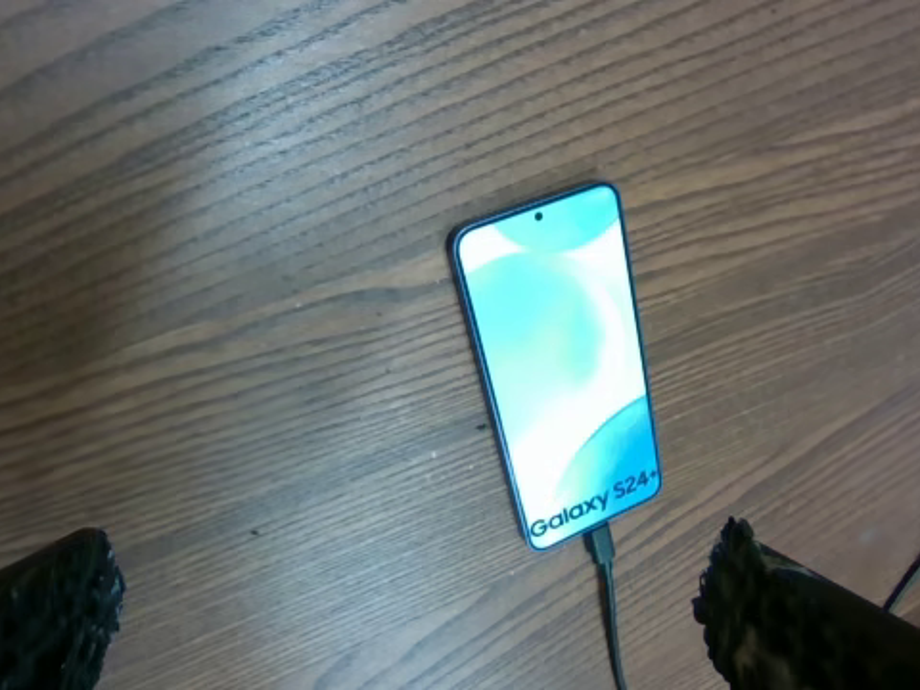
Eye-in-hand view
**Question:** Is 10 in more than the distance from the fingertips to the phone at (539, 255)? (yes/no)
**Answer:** Yes.

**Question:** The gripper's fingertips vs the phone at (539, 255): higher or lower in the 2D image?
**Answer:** Lower.

